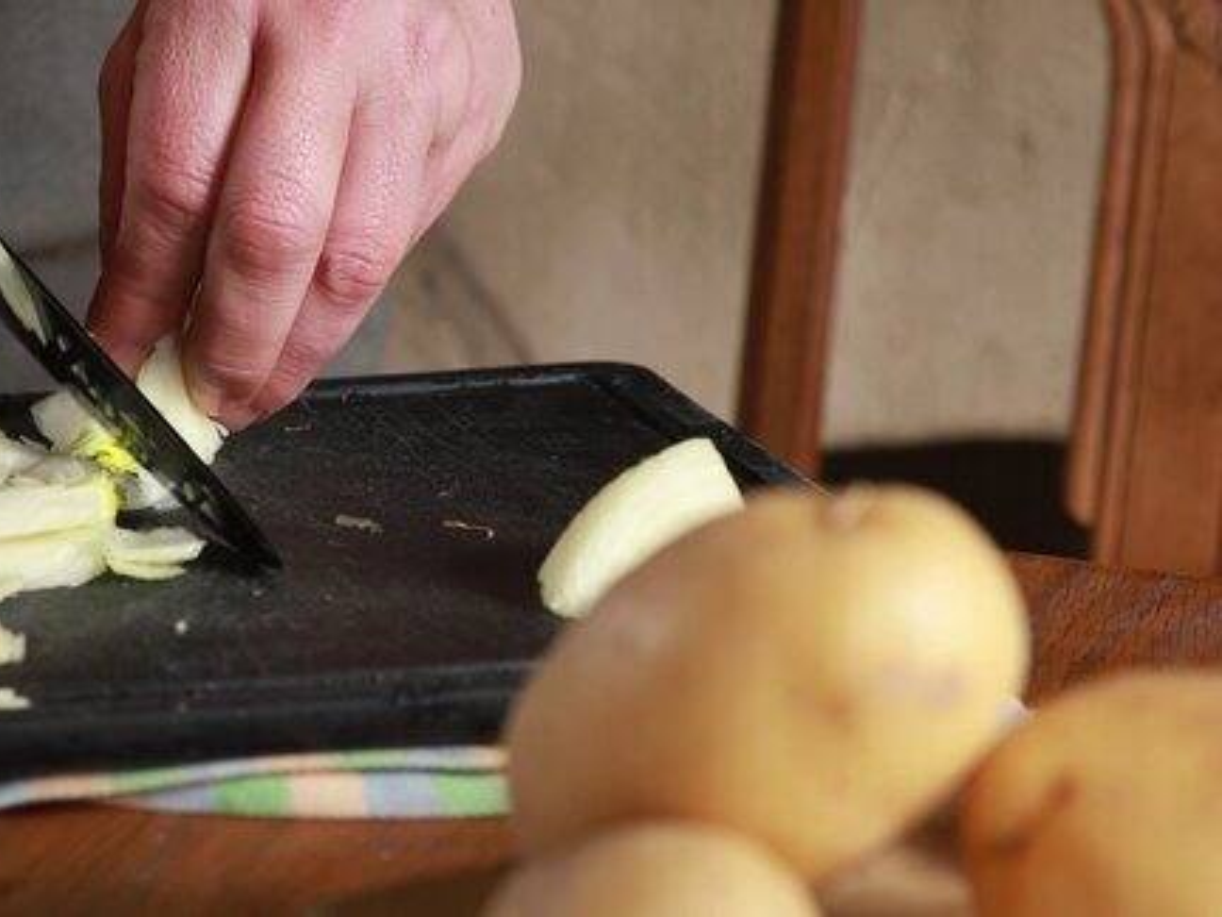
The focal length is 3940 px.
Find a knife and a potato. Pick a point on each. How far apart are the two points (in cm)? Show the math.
Knife: pixel (69, 346), depth ~ 81.8 cm
Potato: pixel (779, 680), depth ~ 54.9 cm
Difference across the image ~ 13.4 cm
Depth difference = 81.8 - 54.9 = 26.9 cm
Distance = sqrt(difference across the image**2 + depth difference**2) = sqrt(13.4**2 + 26.9**2) = 30.1 cm
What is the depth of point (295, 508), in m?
0.840
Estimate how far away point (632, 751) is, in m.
0.553
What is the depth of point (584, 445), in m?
0.894
